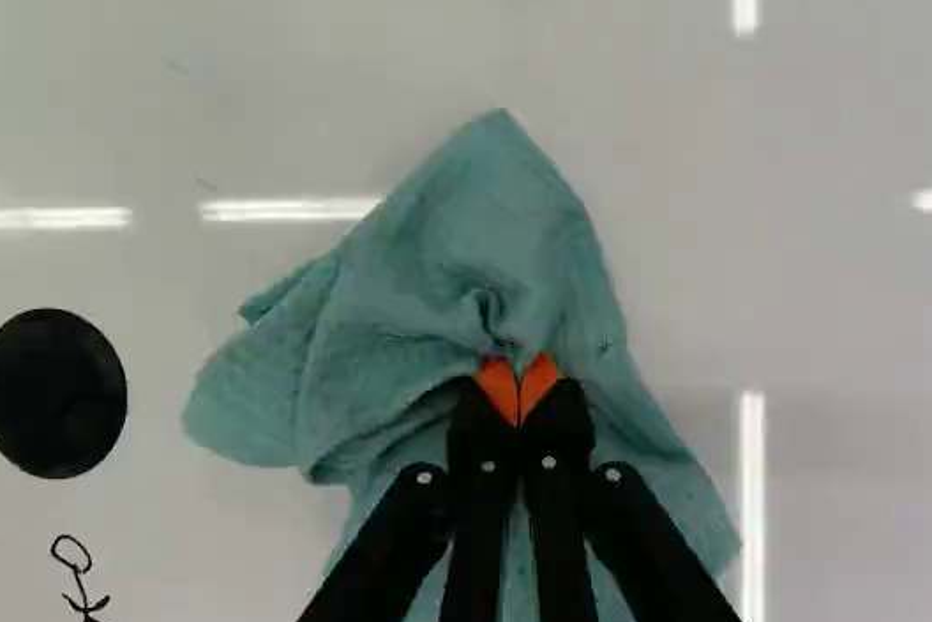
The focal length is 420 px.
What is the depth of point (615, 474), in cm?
12.4
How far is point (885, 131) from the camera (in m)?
0.208
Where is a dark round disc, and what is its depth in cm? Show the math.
Pixel: (52, 391)
Edges: (52, 308), (52, 477)
Span in pixels = 477 - 308 = 169 px
Actual span ≈ 9.1 cm
Distance from the camera = focal length × actual span / span in pixels = 420 × 9.1 / 169 = 22.6 cm
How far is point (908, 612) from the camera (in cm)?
21.0
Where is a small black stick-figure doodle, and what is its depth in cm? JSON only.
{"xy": [83, 594], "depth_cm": 22.0}
